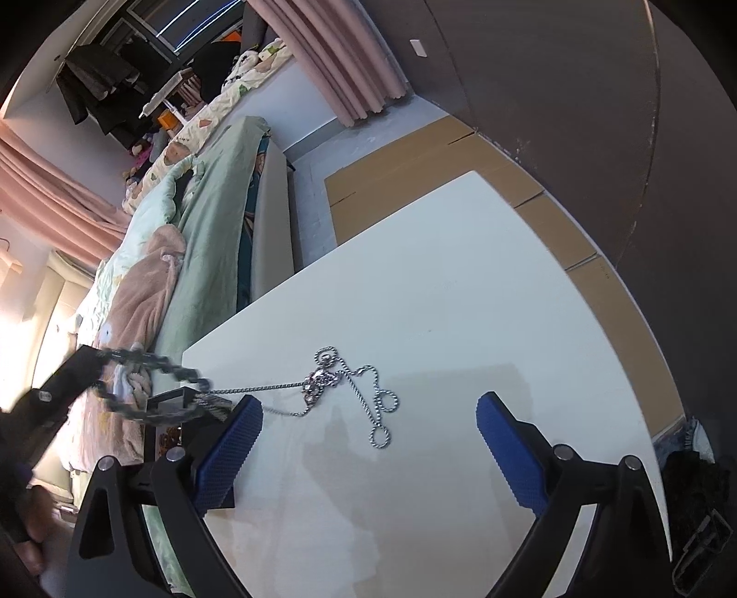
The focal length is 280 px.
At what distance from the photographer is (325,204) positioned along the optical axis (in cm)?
113.8

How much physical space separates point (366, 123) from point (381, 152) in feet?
1.418

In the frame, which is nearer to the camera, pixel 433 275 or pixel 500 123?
pixel 433 275

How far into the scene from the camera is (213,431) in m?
0.082

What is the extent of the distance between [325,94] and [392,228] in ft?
4.458

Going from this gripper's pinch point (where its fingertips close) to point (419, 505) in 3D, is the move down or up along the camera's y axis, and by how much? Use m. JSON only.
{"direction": "down", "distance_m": 0.084}

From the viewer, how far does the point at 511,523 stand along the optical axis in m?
0.116

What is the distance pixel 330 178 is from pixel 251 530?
4.387ft

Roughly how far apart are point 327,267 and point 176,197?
0.804 metres

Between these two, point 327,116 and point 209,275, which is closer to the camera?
point 209,275

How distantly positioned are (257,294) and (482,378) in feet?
1.893

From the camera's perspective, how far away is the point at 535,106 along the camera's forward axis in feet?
1.502

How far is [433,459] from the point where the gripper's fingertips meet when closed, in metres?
0.074

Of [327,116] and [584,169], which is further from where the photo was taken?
[327,116]

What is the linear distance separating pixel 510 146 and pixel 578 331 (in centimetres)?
87.9

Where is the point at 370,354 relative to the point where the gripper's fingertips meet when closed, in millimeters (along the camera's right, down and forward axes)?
(0, -6, 83)

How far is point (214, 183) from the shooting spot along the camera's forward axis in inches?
27.44

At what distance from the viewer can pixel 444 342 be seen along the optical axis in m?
0.188

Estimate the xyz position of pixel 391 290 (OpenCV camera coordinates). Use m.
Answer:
(0.018, -0.019, 0.227)

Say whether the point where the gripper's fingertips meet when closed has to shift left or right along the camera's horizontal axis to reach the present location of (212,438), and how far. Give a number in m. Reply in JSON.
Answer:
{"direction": "left", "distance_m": 0.053}

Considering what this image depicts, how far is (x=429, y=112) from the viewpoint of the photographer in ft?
3.679

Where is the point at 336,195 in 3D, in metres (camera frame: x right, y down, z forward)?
(-0.139, -0.508, 1.132)

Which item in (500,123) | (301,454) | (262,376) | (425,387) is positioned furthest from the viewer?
(500,123)

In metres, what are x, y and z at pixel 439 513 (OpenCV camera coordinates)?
(0.044, 0.123, 0.140)

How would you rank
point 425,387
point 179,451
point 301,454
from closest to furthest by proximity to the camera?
1. point 179,451
2. point 425,387
3. point 301,454

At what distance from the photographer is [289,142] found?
1.425 meters

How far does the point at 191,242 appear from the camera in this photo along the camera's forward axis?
0.543 m
